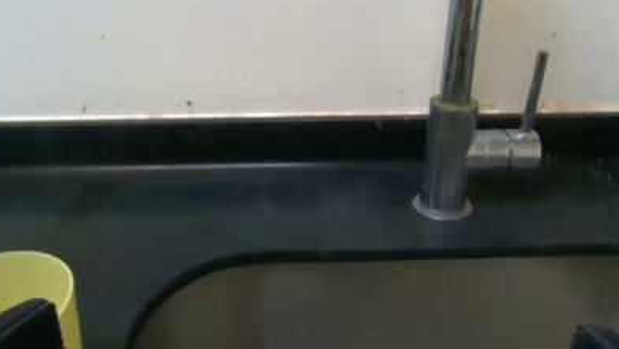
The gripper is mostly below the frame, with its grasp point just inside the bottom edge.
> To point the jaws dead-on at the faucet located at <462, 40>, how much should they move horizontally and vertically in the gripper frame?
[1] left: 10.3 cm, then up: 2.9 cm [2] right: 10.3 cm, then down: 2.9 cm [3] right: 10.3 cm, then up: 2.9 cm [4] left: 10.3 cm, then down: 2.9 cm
[2] right: 10.3 cm, then down: 2.9 cm
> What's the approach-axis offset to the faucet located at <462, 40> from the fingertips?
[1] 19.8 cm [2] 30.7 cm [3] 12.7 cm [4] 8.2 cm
[2] 30.7 cm
